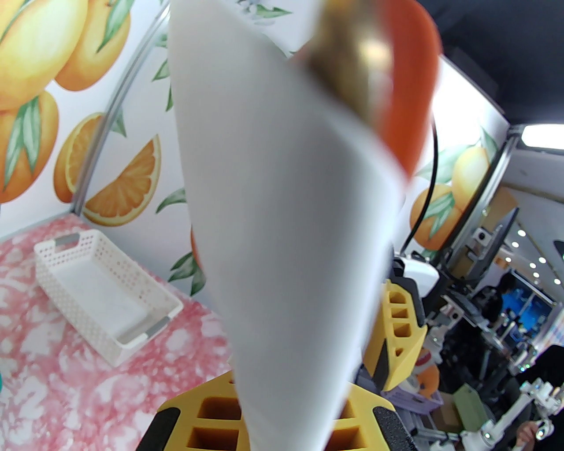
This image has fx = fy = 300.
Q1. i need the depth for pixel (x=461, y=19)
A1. 186.9 centimetres from the camera.

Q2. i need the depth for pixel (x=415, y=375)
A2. 79.9 centimetres from the camera.

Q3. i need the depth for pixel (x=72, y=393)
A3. 32.7 centimetres from the camera.

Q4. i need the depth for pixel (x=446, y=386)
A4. 264.8 centimetres from the camera.

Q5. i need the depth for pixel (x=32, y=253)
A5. 50.7 centimetres from the camera.

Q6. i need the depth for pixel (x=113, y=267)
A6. 62.4 centimetres from the camera.

